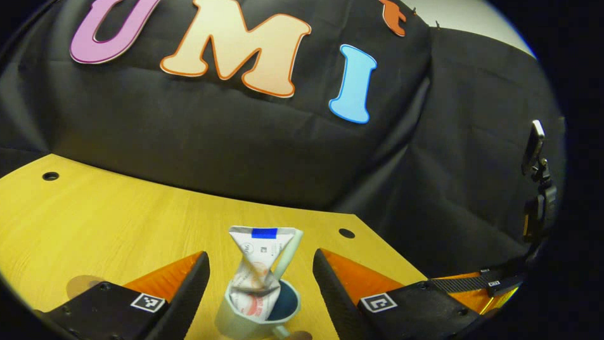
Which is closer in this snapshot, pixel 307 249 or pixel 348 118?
pixel 307 249

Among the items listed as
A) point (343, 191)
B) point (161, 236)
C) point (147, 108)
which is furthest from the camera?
point (343, 191)

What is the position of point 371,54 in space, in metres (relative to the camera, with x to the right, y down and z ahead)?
(0.258, -0.437, 0.561)

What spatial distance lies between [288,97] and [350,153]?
0.989 feet

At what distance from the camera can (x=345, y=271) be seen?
114 mm

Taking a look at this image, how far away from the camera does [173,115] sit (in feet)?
1.305

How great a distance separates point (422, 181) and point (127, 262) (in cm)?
88.9

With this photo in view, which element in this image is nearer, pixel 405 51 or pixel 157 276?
pixel 157 276

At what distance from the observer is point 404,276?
1.312 ft

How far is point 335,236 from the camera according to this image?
0.518m

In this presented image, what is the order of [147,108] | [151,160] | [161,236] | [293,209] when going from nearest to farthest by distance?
[161,236] < [147,108] < [151,160] < [293,209]

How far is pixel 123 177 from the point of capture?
0.382m

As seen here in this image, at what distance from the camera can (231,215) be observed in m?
0.455

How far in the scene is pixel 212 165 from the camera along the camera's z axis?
0.497 metres

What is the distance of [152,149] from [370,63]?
72.6 centimetres

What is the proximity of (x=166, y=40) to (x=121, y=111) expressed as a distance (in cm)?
22.9

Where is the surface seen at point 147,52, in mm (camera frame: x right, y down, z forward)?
(-342, -318, 293)

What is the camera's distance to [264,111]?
49.0 cm

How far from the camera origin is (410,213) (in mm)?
714

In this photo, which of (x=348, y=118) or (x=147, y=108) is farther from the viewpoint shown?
(x=348, y=118)

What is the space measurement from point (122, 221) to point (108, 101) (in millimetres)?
337

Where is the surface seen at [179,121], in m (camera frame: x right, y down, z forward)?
(-0.291, -0.135, 0.410)

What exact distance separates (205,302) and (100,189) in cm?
37.3
